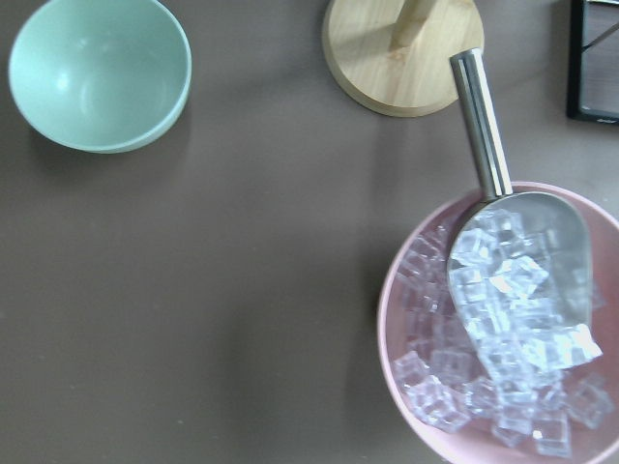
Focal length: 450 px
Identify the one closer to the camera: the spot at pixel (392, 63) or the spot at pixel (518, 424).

The spot at pixel (518, 424)

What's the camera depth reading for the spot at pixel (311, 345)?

37.7 centimetres

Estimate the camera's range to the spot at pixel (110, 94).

38.3 centimetres

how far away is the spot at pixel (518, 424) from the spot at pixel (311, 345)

16.3 centimetres

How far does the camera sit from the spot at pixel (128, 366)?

36.5 centimetres

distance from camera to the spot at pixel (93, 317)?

36.7 centimetres

